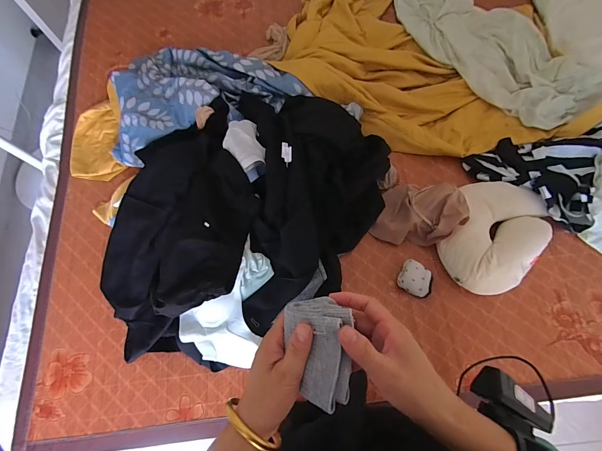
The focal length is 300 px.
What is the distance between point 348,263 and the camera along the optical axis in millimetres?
808

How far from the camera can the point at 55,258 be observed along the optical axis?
0.818m

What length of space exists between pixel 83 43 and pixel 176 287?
1.000m

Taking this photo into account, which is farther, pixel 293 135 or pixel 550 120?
pixel 550 120

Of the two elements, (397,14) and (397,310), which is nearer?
(397,310)

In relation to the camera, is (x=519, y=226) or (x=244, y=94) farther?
(x=244, y=94)

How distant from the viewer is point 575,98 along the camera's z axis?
2.926ft

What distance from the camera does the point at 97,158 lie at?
90.3 cm

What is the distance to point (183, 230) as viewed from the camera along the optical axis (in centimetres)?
63.5

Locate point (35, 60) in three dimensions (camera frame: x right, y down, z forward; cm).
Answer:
(-146.2, -91.0, 167.6)

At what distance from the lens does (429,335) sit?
2.432ft

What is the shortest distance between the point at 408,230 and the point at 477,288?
0.208 meters

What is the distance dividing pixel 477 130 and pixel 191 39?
100.3 centimetres

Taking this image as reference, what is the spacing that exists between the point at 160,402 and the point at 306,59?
963mm

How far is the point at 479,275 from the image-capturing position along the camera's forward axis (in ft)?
2.348

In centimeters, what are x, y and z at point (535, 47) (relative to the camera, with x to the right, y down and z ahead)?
(74.8, -56.5, 96.2)

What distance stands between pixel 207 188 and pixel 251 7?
0.805 meters

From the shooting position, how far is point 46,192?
2.915ft

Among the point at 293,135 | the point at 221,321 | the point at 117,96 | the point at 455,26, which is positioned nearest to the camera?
the point at 221,321

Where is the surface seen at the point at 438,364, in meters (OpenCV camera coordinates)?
(0.325, 0.327, 0.716)

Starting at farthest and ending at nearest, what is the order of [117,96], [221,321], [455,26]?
[455,26] > [117,96] > [221,321]

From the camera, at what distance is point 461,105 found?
94.1 centimetres

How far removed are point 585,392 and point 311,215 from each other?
0.751 m
